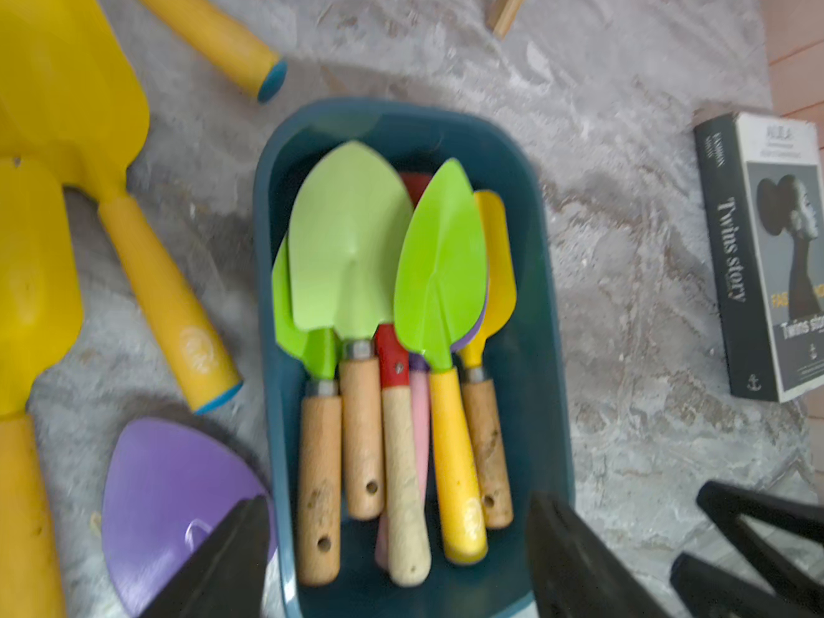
[request] Left/right offset of the yellow handle at [186, 336] with respect to the end effector (inches)? Leave out the unit. Count right as positive.
[reply] -3.7
[request] Determine the lateral and vertical displacement of the end effector required to align it with the teal storage box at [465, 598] in the gripper's own frame. [inches] Leave out the unit. Positive means right and down.
[reply] +1.3, +5.6
[request] How far are the tips of the gripper jaws from the pink handle at [419, 378] (inches)? Leave out the unit.
[reply] 5.9
[request] In gripper-forward terms, how far away is the yellow handle at [186, 336] from the tips (inches)? Leave out the unit.
[reply] 3.6
[request] If the end effector travels 1.1 inches straight along where it's pointed, does it stop short of the teal storage box?
[reply] Yes
